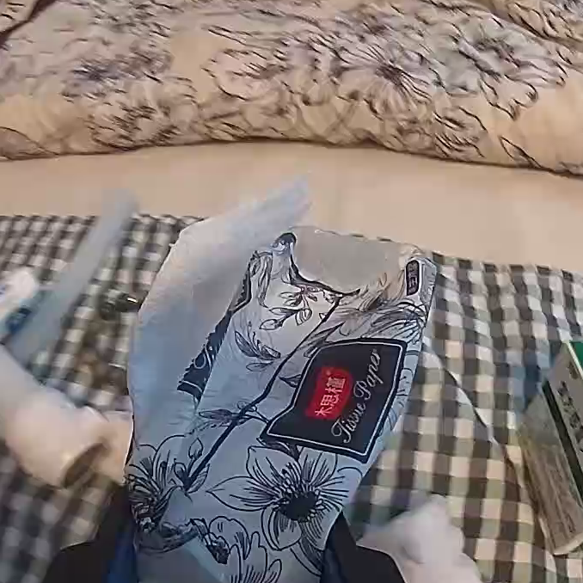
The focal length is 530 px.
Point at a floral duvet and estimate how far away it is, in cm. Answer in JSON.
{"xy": [64, 4], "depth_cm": 56.3}
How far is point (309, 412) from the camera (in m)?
0.11
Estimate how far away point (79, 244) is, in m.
0.39
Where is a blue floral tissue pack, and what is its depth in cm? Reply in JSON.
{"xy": [260, 427], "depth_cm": 11.1}
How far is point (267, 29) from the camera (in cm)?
41.5
